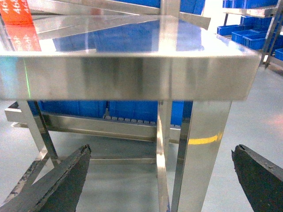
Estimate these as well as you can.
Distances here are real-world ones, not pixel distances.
distance point 27,195 to point 205,133	0.165 m
deeper of point 194,183 and point 205,133	point 194,183
point 27,195 camera distance	0.065 m
point 216,135/point 274,172 closer to camera	point 274,172
measured depth of point 271,177	0.071 m
direct distance point 216,135–point 194,183	0.075 m
